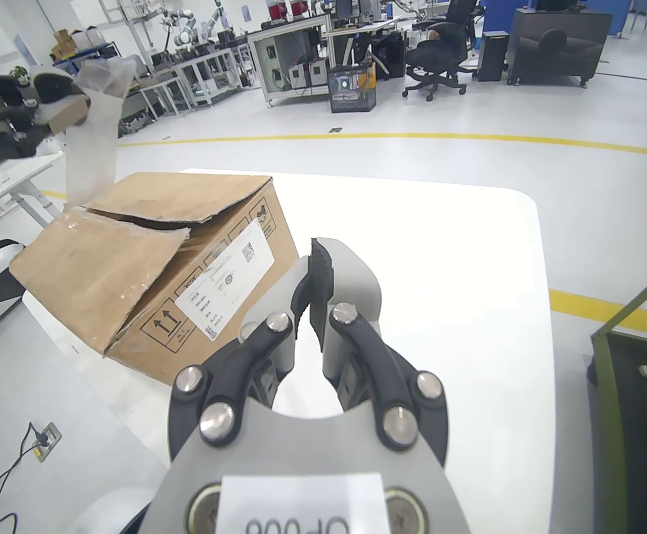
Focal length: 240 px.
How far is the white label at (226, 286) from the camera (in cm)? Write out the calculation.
True span ≈ 12.7 cm
Endpoints: (193, 322), (267, 243)
Span in the image = √((267 − 193)² + (322 − 243)²) = 108 px
Distance = focal length × true span / span in the image = 240 × 12.7 / 108 = 28.2 cm
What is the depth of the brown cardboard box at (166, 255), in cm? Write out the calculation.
True span ≈ 23.3 cm
Endpoints: (82, 340), (247, 175)
Span in the image = √((247 − 82)² + (340 − 175)²) = 233 px
Distance = focal length × true span / span in the image = 240 × 23.3 / 233 = 24.0 cm
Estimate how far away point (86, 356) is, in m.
0.378
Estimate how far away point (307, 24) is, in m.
2.570
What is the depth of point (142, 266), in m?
0.212
